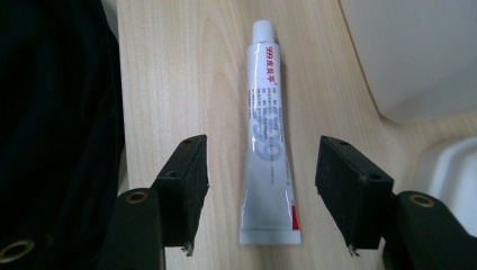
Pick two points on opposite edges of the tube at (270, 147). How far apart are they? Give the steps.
Real size ≈ 13.7 cm
Opposite edges: (270, 21), (270, 244)
Size in pixels = 244 − 21 = 223 px
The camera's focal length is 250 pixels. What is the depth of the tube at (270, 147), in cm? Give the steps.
Distance from the camera = focal length × real size / size in pixels = 250 × 13.7 / 223 = 15.4 cm
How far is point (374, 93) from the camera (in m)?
0.149
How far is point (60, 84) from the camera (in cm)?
20.7
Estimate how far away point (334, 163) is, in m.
0.086
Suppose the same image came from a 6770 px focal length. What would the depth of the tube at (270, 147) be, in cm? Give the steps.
Distance from the camera = focal length × real size / size in pixels = 6770 × 13.7 / 223 = 415.9 cm
